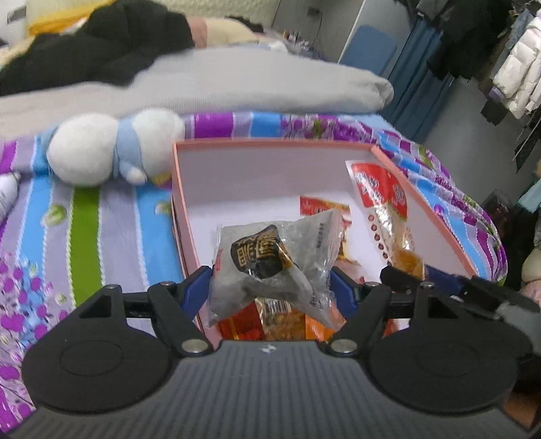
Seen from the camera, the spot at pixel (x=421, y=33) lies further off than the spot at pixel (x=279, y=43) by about 22.1 inches.
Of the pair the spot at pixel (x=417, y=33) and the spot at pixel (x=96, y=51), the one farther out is the spot at pixel (x=417, y=33).
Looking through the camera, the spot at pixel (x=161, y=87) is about 19.1 inches away.
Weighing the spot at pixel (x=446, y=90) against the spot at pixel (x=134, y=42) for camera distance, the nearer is the spot at pixel (x=134, y=42).
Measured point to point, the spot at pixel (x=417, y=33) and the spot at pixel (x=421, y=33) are 2.0 inches apart.
